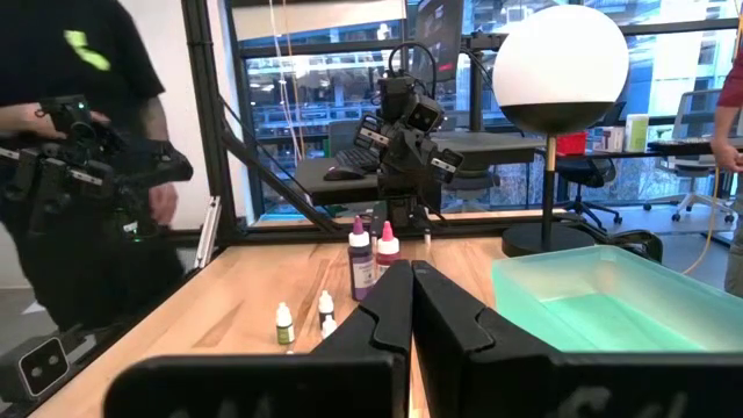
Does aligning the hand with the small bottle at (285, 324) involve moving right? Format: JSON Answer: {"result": false}
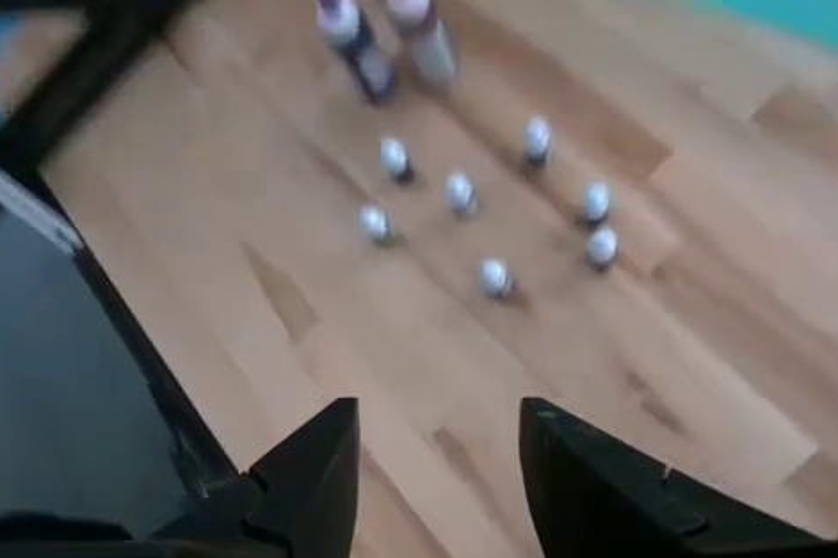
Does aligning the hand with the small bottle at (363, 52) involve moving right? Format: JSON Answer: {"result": false}
